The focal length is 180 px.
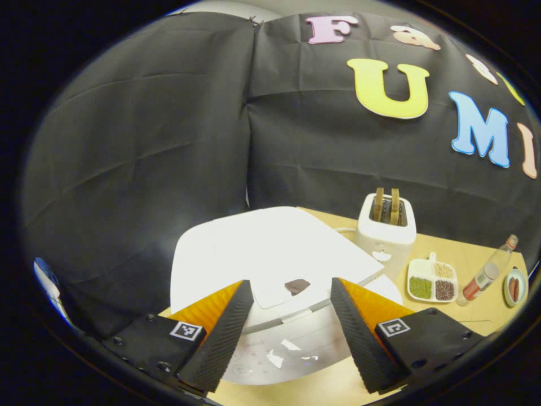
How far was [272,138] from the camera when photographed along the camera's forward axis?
0.783m

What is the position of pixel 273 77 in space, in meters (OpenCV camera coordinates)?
(-0.008, -0.679, 0.662)

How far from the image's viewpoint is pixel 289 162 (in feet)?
2.559

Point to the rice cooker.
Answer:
(272, 265)

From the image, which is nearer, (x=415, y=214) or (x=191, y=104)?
(x=415, y=214)

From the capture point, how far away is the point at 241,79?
0.723m

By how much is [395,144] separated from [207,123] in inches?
30.80

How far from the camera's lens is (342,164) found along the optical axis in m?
0.653

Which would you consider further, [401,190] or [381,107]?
[401,190]

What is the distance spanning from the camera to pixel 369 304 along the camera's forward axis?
0.090 meters

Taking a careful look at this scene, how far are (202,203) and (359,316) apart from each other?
0.814 m

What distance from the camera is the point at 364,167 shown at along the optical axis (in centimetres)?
60.9

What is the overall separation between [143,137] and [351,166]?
821 mm

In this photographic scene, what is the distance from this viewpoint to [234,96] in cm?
74.1

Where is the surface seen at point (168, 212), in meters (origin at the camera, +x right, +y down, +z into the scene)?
(-0.436, 0.046, 0.681)

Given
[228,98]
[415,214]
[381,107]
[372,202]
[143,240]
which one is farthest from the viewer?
[228,98]

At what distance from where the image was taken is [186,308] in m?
0.092

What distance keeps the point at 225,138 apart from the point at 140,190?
471mm
